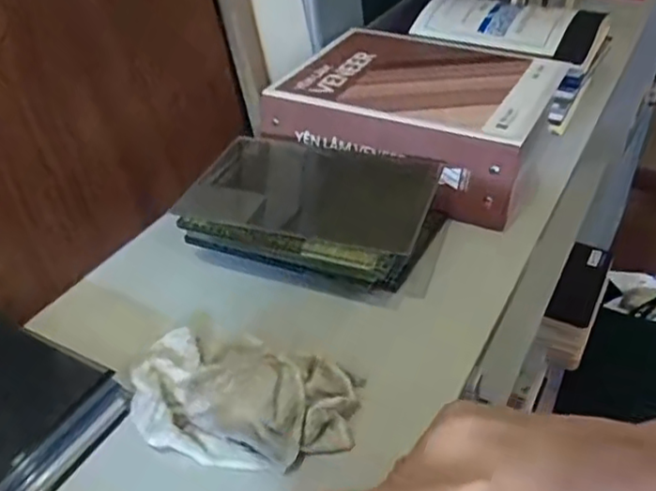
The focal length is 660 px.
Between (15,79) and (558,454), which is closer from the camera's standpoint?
(558,454)

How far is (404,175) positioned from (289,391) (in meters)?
0.229

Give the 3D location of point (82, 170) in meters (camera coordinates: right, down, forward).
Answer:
(-0.177, -0.054, 0.474)

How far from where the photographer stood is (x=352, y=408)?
38.1cm

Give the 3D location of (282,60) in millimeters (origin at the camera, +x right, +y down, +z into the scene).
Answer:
(-48, -197, 700)

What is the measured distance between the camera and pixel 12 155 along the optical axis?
430mm

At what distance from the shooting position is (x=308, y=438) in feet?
1.196

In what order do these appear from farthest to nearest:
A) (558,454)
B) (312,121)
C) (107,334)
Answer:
(312,121) → (107,334) → (558,454)

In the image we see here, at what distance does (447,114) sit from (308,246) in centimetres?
18.0

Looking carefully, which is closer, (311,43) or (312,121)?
(312,121)

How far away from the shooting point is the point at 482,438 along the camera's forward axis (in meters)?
0.169

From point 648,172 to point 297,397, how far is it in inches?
79.56

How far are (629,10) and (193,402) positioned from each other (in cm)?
97.9

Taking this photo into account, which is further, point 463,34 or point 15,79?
point 463,34

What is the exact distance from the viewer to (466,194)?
0.517m

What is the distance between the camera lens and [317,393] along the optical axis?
368 mm

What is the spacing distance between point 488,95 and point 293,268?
9.47 inches

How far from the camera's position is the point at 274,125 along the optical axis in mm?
581

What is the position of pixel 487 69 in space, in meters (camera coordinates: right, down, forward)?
(0.145, -0.160, 0.600)

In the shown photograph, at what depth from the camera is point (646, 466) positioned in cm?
17.1

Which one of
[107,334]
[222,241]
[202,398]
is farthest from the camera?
[222,241]

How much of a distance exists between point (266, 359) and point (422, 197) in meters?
0.214

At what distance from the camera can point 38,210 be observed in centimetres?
45.0
